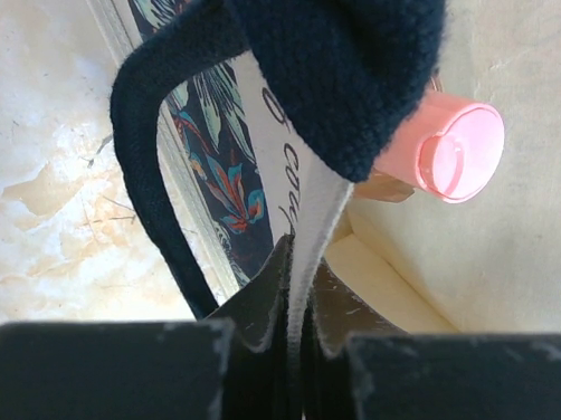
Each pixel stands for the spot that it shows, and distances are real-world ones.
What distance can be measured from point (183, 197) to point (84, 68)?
10.0 centimetres

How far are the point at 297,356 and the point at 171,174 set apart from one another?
9.10 inches

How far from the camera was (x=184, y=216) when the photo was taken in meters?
0.31

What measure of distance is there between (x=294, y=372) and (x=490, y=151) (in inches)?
3.19

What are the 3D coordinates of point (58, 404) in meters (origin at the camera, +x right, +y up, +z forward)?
(-0.015, -0.014, 0.031)

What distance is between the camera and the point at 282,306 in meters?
0.09

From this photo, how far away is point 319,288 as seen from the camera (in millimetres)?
99

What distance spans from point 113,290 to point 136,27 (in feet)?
0.58

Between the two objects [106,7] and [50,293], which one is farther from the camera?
[50,293]

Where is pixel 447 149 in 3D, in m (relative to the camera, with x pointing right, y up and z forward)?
(0.043, 0.016, 0.111)

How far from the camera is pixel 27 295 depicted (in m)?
0.29

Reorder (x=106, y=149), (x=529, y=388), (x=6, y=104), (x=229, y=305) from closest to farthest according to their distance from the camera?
(x=529, y=388), (x=229, y=305), (x=6, y=104), (x=106, y=149)

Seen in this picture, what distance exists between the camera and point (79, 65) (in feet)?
0.81

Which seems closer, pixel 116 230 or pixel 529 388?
pixel 529 388

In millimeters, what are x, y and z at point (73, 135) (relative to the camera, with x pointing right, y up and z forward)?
(-123, 44, 261)

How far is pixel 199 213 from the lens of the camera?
30.0 centimetres

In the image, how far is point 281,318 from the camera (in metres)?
0.08

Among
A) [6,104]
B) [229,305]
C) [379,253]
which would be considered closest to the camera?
[229,305]

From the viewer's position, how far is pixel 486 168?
0.12 metres

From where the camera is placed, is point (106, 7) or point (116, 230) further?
point (116, 230)

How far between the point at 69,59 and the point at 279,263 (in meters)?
0.20

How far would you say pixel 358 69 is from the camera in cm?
5.5

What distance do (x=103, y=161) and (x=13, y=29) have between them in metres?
0.09
